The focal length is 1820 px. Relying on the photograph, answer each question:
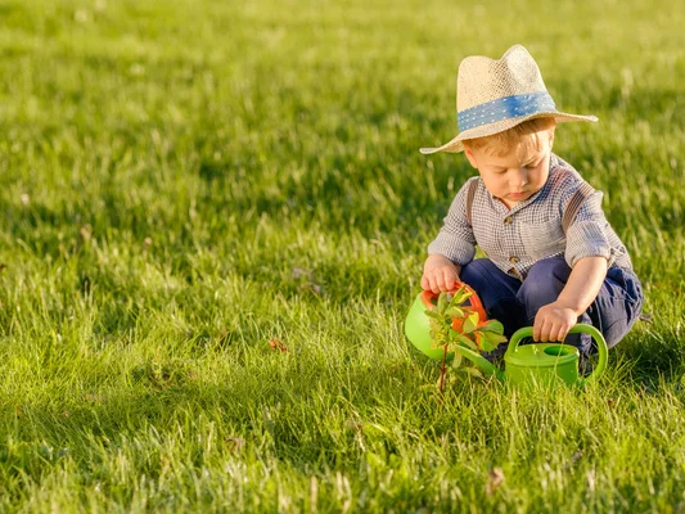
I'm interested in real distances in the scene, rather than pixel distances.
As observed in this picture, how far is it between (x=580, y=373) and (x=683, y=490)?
1572 mm

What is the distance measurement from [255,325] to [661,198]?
303cm

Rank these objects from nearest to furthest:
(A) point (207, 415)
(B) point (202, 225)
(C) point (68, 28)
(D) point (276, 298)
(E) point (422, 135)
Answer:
(A) point (207, 415) → (D) point (276, 298) → (B) point (202, 225) → (E) point (422, 135) → (C) point (68, 28)

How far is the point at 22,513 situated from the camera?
16.4ft

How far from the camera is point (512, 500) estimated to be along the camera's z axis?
16.0ft

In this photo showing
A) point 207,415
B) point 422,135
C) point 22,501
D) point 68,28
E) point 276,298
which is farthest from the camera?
point 68,28

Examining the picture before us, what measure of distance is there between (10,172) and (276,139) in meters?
2.05

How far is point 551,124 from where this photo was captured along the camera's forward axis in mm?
6332

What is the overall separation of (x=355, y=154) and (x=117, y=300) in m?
3.80

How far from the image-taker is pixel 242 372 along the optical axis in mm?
6583

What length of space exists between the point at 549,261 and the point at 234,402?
4.01 feet

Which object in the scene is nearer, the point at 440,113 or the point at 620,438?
the point at 620,438

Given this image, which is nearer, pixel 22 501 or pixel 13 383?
pixel 22 501

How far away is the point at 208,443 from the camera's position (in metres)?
5.54

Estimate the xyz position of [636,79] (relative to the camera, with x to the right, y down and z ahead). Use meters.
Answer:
(2.56, -1.55, 15.80)

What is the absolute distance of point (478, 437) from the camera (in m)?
5.56

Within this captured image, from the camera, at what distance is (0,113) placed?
46.0 ft

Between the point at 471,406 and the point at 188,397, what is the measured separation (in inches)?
43.4

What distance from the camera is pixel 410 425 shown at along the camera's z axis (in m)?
5.76

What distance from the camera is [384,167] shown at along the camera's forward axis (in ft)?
37.3

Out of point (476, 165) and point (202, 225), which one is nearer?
point (476, 165)

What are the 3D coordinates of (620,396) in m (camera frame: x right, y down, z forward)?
(0.91, 0.46, 5.93)

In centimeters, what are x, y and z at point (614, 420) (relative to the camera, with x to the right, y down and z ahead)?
(86, 52, 573)
